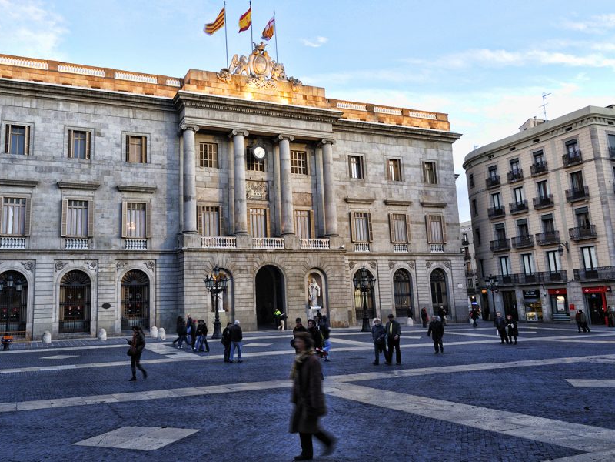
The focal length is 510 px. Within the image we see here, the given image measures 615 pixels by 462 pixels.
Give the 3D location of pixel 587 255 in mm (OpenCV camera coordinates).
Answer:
(23284, 2012, 42505)

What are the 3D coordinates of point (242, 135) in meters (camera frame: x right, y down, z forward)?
(-4.64, -6.83, 35.98)

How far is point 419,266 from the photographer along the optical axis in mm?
42131

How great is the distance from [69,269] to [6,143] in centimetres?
866

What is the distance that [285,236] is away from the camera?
36.1 metres

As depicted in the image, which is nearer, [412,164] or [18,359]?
[18,359]

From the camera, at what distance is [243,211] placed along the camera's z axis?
115ft

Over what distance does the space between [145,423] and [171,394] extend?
2.96 metres

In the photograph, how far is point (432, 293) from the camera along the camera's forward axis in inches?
1689

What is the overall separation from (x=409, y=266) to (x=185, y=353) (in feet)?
79.3

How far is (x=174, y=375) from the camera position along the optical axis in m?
15.2

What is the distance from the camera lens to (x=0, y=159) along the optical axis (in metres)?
30.8

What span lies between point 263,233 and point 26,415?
27.5m

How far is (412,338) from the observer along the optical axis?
2756 centimetres

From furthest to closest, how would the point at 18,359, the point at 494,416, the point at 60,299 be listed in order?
the point at 60,299
the point at 18,359
the point at 494,416

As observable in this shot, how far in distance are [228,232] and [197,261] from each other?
3.81 metres

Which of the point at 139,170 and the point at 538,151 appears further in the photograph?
the point at 538,151

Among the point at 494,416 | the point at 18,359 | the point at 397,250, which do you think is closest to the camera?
the point at 494,416

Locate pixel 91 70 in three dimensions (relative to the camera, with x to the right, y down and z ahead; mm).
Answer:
(-14626, -10870, 33996)

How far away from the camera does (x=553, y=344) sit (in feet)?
75.1

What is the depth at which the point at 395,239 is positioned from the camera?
41.7 m

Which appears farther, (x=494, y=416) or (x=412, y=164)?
(x=412, y=164)

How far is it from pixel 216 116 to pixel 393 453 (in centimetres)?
3143
